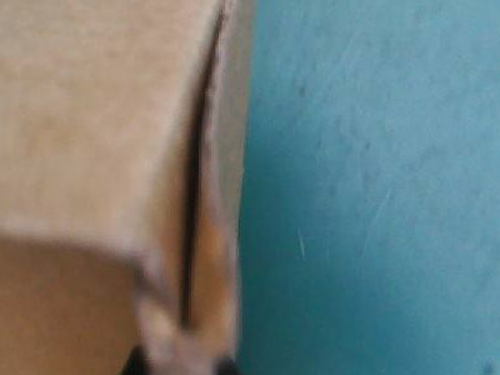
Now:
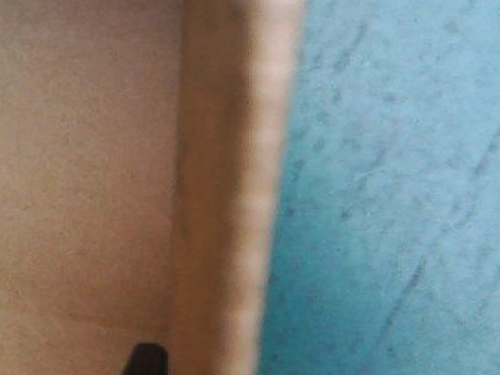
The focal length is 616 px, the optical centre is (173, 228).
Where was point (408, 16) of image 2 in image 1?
out of view
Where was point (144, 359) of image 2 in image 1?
on the gripper
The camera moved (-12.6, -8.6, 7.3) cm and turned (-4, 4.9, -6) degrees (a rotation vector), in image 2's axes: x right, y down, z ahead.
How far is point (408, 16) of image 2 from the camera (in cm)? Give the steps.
Match in image 1: out of view, so can't triangulate
Estimated depth ≈ 17.3 cm
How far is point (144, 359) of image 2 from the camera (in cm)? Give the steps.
Match in image 1: it moves with the camera, so can't triangulate
Estimated depth ≈ 11.0 cm
